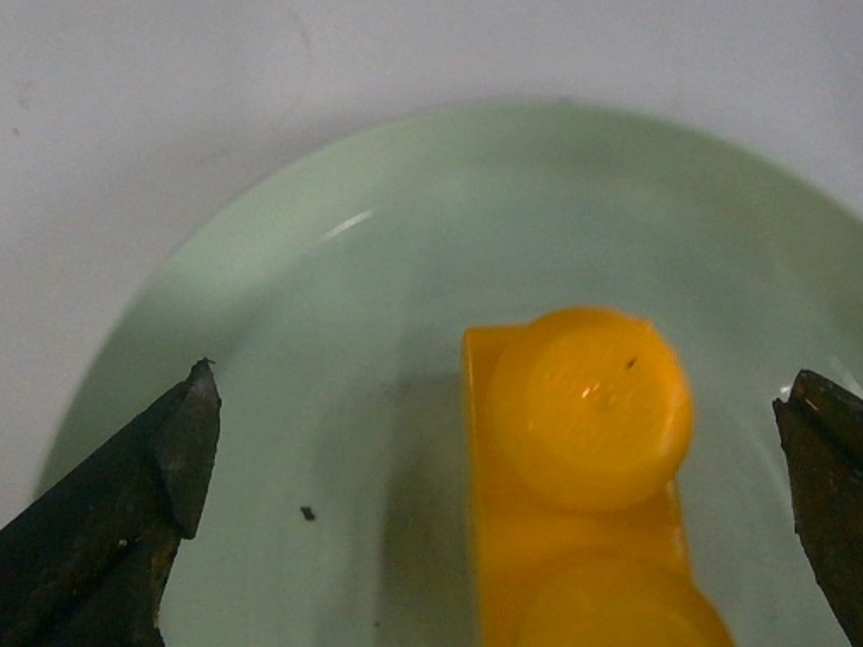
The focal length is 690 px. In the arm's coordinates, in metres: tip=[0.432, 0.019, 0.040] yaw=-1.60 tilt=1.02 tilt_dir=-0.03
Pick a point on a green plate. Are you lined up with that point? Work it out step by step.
Green plate: at (302, 323)
Where the gripper would land, going straight down: (494, 407)
Gap right in the picture ≈ -0.036 m
Gap up in the picture ≈ 0.027 m
Picture right, in the arm's axes = (cos(yaw), sin(yaw)) = (cos(-1.60), sin(-1.60)) = (-0.029, -1.000)
Picture up, in the arm's axes = (-sin(yaw), cos(yaw)) = (1.000, -0.029)
Move = gap right * picture right + gap up * picture up = -0.036 * (-0.029, -1.000) + 0.027 * (1.000, -0.029) = (0.028, 0.035) m
Goal = tip + move = (0.432, 0.019) + (0.028, 0.035) = (0.460, 0.054) m
Length of the move = sqrt(0.028^2 + 0.035^2) = 0.045 m
Lined up (within 0.02 m)? 0.045 >= 0.02, so no
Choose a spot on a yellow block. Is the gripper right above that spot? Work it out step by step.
Yellow block: at (582, 477)
Where the gripper would land, going straight down: (494, 407)
Gap right in the picture ≈ 0.010 m
Gap up in the picture ≈ -0.012 m
Picture right, in the arm's axes = (cos(yaw), sin(yaw)) = (cos(-1.60), sin(-1.60)) = (-0.029, -1.000)
Picture up, in the arm's axes = (-sin(yaw), cos(yaw)) = (1.000, -0.029)
Move = gap right * picture right + gap up * picture up = 0.010 * (-0.029, -1.000) + (-0.012) * (1.000, -0.029) = (-0.012, -0.010) m
Goal = tip + move = (0.432, 0.019) + (-0.012, -0.010) = (0.420, 0.009) m
Length of the move = sqrt((-0.012)^2 + (-0.010)^2) = 0.016 m
Lined up (within 0.02 m)? 0.016 < 0.02, so yes
